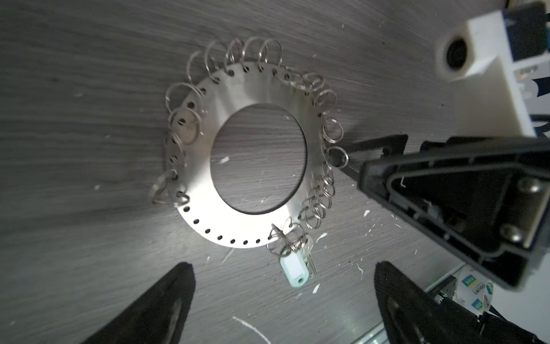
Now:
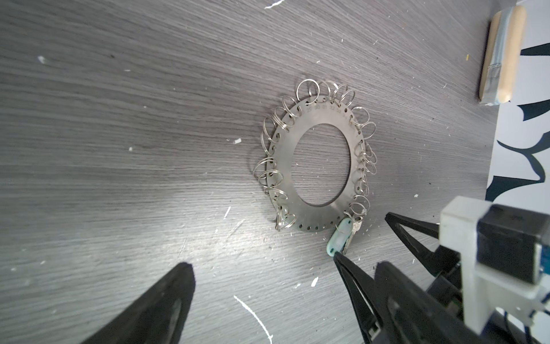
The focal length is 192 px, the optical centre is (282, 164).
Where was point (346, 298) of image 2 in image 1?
[348, 298]
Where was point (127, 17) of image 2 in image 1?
[67, 26]
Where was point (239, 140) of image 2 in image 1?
[226, 159]
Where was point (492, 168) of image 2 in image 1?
hidden
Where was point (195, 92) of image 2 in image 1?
[168, 110]
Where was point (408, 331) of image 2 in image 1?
on the gripper
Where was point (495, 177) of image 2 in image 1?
hidden
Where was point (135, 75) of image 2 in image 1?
[89, 100]
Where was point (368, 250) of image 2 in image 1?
[370, 249]
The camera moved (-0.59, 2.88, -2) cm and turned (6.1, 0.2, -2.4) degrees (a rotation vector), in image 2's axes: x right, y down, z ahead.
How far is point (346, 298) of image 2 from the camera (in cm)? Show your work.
In image 1: (348, 298)
Lens distortion: small, but non-square pixels can throw off triangulation
Estimated depth ≈ 25.9 cm
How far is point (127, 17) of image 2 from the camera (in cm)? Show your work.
In image 1: (67, 26)
Lens distortion: small, but non-square pixels can throw off triangulation
Estimated depth ≈ 11.9 cm
